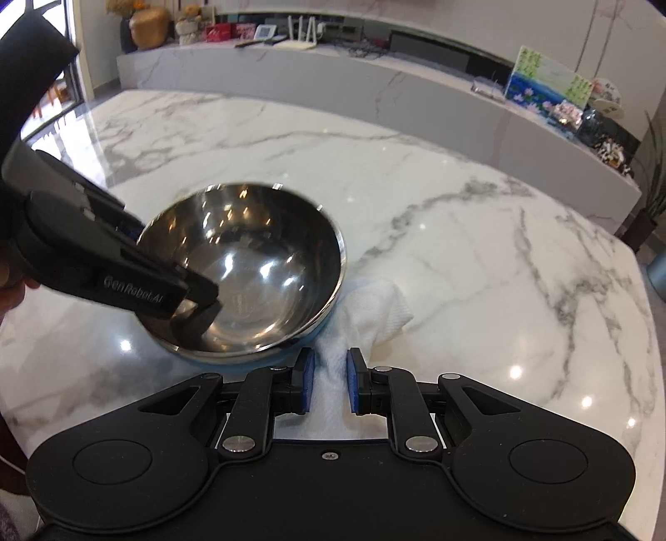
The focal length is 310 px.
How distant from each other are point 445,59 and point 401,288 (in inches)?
59.53

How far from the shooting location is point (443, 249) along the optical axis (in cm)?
28.2

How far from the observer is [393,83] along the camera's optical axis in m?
1.12

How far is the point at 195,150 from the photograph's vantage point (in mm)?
357

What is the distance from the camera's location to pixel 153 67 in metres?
1.48

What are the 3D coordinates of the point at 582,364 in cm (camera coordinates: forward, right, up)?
(21.6, 23.8, -8.0)

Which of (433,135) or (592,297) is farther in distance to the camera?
(433,135)

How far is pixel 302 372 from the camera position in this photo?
105 millimetres

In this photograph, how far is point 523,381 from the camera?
0.20 m

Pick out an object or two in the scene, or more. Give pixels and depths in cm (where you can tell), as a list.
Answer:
- long low marble ledge [374, 96]: 119.5 cm
- bronze-coloured vase [148, 27]
- white router [296, 44]: 120.4 cm

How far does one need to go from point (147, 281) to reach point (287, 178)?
0.24 meters

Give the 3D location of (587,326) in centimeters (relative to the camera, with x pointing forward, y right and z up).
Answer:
(24.2, 26.7, -4.9)

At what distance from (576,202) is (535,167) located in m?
0.27

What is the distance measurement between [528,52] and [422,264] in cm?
139.3

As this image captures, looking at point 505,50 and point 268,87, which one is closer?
point 505,50

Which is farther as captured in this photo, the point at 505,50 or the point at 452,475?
the point at 505,50

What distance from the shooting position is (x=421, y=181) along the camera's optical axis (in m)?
0.35

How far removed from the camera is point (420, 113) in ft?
3.83
